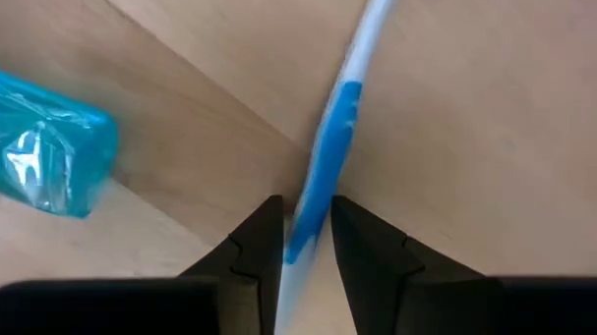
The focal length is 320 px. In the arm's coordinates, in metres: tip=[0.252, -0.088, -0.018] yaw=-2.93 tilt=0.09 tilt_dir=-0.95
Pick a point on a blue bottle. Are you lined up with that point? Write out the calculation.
Blue bottle: at (42, 138)
Where the gripper would land: (311, 209)
Offset right in the picture ≈ -0.077 m
Offset up in the picture ≈ 0.028 m
Picture right, in the arm's axes = (cos(yaw), sin(yaw)) = (cos(-2.93), sin(-2.93)) = (-0.978, -0.210)
Picture up, in the arm's axes = (-sin(yaw), cos(yaw)) = (0.210, -0.978)
Move = offset right * picture right + offset up * picture up = -0.077 * (-0.978, -0.210) + 0.028 * (0.210, -0.978) = (0.081, -0.011) m
Target = tip + move = (0.252, -0.088) + (0.081, -0.011) = (0.333, -0.099) m
Distance to move = sqrt(0.081^2 + (-0.011)^2) = 0.082 m
Lined up (within 0.02 m)? 0.082 >= 0.02, so no
